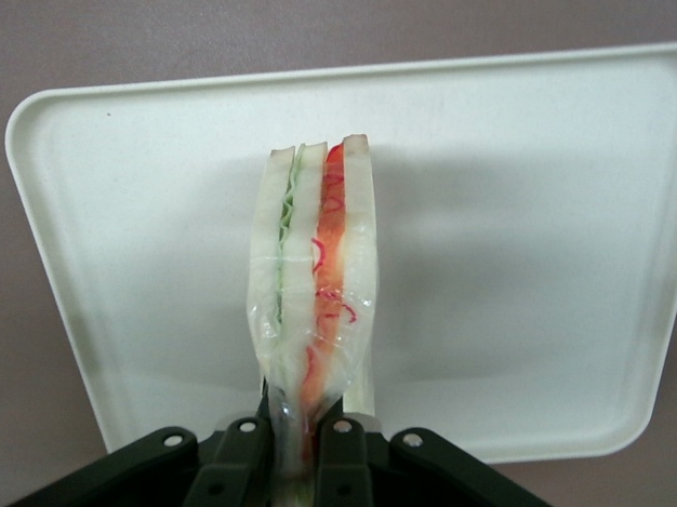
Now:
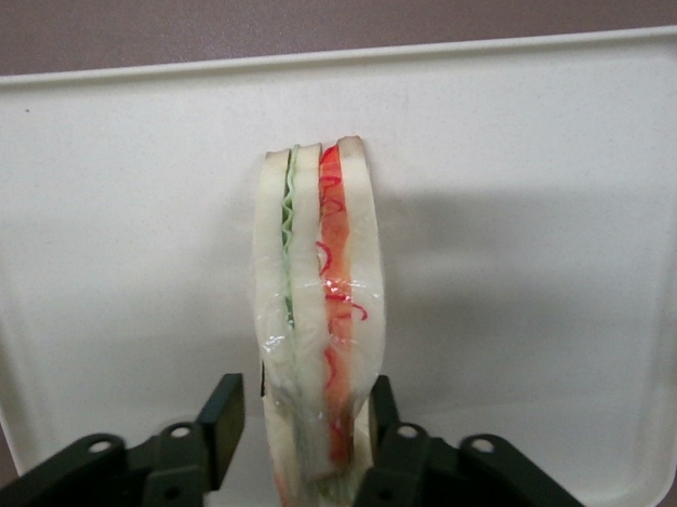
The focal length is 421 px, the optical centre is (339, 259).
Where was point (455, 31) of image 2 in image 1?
[485, 46]
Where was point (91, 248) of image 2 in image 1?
[165, 232]
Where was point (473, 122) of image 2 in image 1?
[497, 123]
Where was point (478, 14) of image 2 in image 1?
[505, 31]
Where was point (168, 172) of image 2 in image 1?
[234, 167]
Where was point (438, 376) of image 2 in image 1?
[460, 337]
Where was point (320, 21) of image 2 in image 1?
[370, 36]
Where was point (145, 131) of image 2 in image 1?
[215, 131]
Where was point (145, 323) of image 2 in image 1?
[211, 297]
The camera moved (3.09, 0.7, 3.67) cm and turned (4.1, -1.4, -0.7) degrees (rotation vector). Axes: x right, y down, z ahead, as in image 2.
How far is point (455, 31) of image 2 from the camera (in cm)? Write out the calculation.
Match in image 1: (485, 46)
Lens distortion: small
With the camera's turn undone = (485, 46) rotated by (-4.1, 1.4, 0.7) degrees = (494, 83)
Disparity in y = 83 - 31 = 52 px
Pixels from centre = 83 - 259 = -176 px
Depth = (focal length × move down - pixels from centre × move ahead) / disparity = (421 × 0.7 - (-176) × 3.67) / 52 = (294.7 - (-645.92)) / 52 = 940.62 / 52 = 18.1 cm
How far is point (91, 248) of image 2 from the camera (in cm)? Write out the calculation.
Match in image 1: (165, 232)
Lens distortion: small
With the camera's turn undone = (165, 232) rotated by (-4.1, 1.4, 0.7) degrees = (177, 260)
Disparity in x = 177 - 91 = 86 px
Pixels from centre = 177 - 339 = -162 px
Depth = (focal length × move right - pixels from centre × move ahead) / disparity = (421 × 3.09 - (-162) × 3.67) / 86 = (1300.89 - (-594.54)) / 86 = 1895.43 / 86 = 22.0 cm
